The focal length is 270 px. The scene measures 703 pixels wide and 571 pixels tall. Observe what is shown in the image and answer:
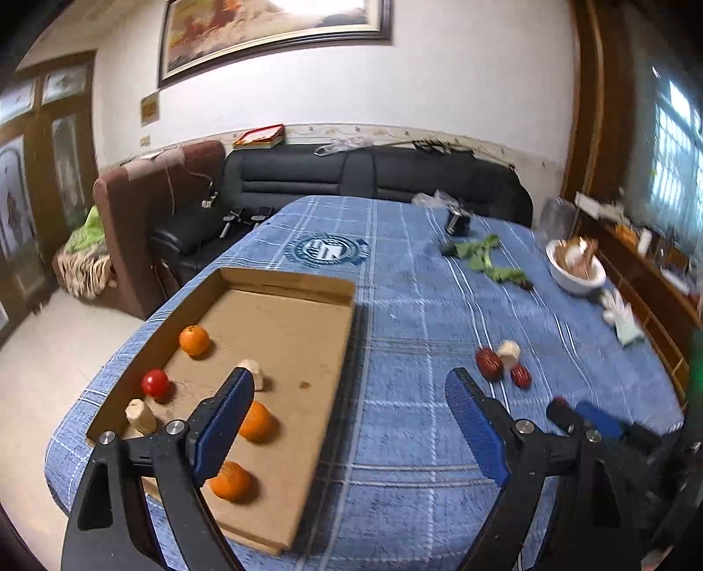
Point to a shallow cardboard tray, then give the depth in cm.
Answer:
(281, 281), 35.8 cm

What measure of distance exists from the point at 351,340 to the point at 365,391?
0.073m

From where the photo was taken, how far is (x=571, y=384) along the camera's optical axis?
246 mm

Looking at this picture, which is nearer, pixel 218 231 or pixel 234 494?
pixel 234 494

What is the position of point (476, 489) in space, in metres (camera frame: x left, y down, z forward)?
(-0.107, 0.163, 0.165)

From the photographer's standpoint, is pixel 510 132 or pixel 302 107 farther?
pixel 302 107

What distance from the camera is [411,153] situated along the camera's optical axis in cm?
129.4

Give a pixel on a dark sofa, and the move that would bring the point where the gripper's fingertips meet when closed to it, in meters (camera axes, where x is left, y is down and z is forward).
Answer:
[374, 176], offset (-0.125, -0.660, 1.188)

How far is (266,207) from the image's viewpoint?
139.0 centimetres

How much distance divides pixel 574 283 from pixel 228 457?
23.12 inches

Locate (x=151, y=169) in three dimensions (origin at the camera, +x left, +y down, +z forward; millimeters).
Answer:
(1075, -682, 1051)

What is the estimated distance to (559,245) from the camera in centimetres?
39.9

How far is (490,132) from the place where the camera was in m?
1.230

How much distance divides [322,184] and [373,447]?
4.620 ft

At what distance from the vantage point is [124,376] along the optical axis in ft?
0.634

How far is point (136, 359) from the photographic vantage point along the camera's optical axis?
0.701 feet

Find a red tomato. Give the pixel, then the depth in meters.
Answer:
[155,383], 0.205 meters

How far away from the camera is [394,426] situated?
22.4 centimetres

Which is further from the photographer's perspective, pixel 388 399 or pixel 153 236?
pixel 153 236

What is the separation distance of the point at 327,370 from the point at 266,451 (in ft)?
0.353
